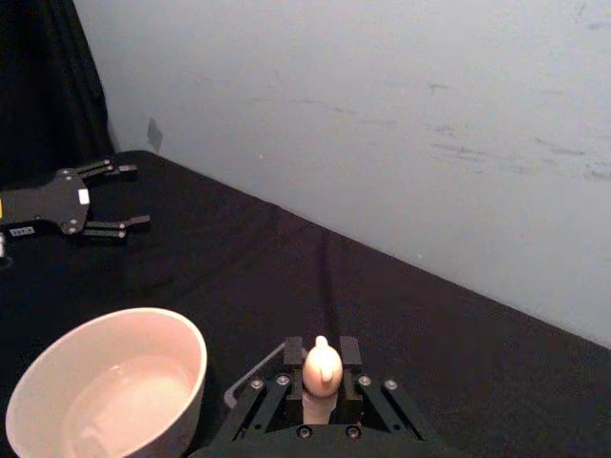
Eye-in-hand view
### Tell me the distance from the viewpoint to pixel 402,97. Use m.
Roughly 0.411 metres.

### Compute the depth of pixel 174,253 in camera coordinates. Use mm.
Roughly 526 millimetres.

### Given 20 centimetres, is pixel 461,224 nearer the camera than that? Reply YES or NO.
NO.

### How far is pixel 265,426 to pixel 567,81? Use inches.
Roughly 13.9 inches.

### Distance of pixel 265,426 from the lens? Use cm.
Roughly 11.4 centimetres.

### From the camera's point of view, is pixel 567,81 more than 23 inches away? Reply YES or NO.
NO.

